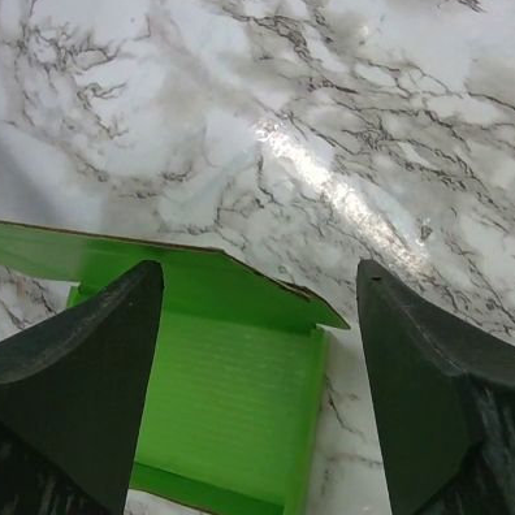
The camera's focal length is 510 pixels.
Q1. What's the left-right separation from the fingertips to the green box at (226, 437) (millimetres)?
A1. Left: 18 mm

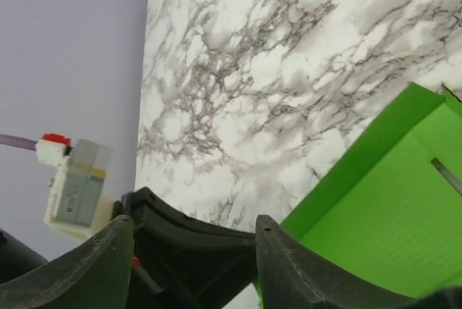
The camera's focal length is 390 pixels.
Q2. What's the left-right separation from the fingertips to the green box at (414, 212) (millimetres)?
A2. Right: 127 mm

